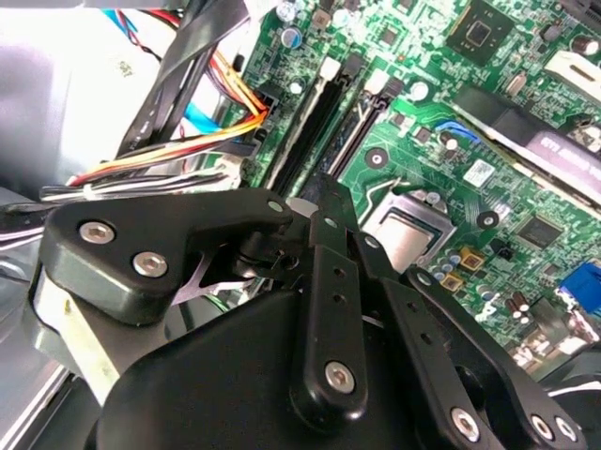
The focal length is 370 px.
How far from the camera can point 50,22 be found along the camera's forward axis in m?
0.192

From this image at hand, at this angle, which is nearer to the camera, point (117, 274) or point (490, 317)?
point (117, 274)

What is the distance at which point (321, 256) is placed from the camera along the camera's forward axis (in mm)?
99

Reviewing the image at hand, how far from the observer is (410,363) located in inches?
3.10

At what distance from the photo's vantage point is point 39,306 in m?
0.080

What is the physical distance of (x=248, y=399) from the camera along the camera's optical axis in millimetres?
62

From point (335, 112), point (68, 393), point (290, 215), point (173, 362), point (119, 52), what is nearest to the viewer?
point (173, 362)

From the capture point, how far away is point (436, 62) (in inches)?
6.76

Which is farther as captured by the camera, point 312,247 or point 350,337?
point 312,247

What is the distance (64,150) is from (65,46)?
62mm

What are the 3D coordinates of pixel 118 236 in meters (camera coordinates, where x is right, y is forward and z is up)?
(-0.038, 0.077, -0.003)

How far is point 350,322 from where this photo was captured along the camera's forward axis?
0.080 m

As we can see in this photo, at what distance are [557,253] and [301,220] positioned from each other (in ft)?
0.576

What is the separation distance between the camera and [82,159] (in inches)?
9.03

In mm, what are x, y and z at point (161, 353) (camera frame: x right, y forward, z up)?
(-23, 63, -22)

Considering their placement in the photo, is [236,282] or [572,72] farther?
[572,72]

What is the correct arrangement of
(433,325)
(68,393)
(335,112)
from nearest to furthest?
(433,325) → (335,112) → (68,393)

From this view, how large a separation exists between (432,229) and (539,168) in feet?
0.294

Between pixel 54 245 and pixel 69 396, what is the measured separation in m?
0.236

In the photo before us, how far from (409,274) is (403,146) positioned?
0.301ft

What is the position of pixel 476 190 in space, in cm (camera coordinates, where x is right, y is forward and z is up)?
(9.7, 20.2, 1.7)

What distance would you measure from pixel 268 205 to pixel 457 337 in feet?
0.224

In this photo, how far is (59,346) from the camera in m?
0.083
